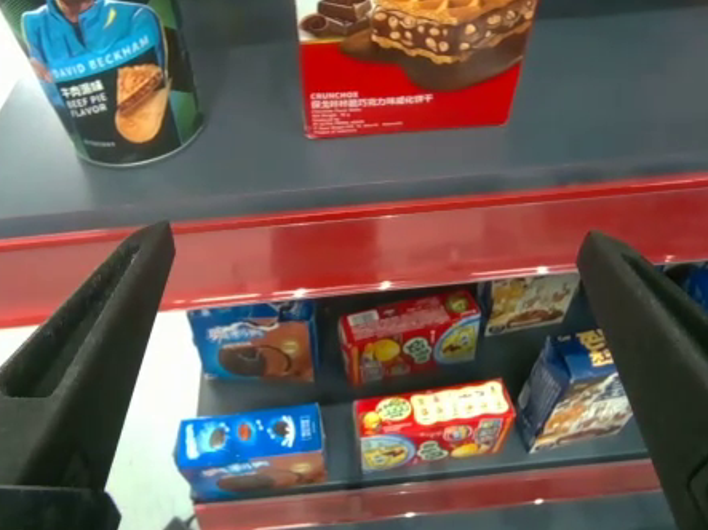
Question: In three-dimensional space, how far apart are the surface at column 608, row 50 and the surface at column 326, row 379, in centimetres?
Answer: Roughly 43 cm.

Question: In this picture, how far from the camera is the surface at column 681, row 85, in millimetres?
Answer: Roughly 272 mm.

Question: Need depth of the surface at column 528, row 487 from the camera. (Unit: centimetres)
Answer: Roughly 54 cm.

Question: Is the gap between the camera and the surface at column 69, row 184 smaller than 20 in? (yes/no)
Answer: Yes.

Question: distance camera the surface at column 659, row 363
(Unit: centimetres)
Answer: Roughly 10 cm.

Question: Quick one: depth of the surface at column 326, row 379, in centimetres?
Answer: Roughly 60 cm.

